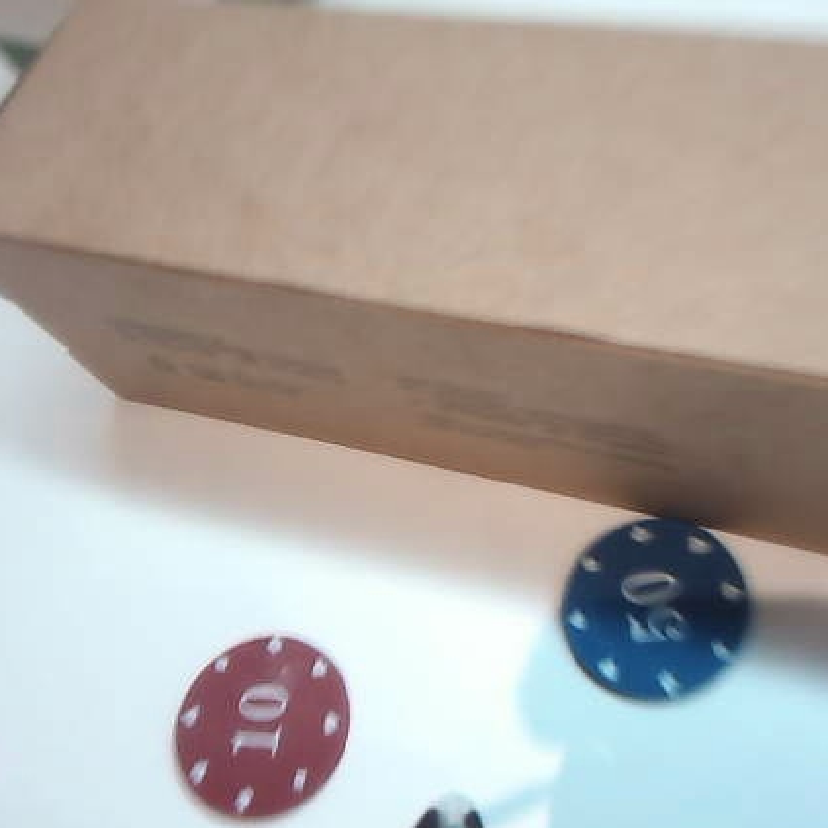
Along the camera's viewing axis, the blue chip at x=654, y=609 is 18 centimeters out.
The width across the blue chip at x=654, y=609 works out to 4 centimeters.
